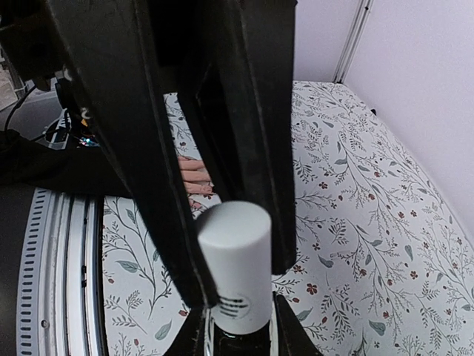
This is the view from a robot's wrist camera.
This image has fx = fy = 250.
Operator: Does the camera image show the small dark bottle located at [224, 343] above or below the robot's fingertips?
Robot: below
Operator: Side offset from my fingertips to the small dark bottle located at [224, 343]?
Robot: left 0.5 cm
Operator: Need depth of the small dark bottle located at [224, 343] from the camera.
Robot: around 5.8 cm
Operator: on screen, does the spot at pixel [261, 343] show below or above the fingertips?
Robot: below
